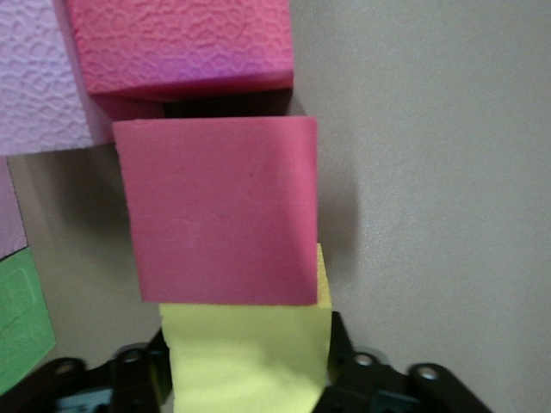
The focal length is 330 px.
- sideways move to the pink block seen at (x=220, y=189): Left by 6 mm
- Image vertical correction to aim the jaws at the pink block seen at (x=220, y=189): Up
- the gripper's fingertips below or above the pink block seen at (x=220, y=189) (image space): Below
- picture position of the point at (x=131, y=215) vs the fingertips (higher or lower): Higher
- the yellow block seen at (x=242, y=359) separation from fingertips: 46 mm
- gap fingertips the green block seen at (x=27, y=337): 120 mm
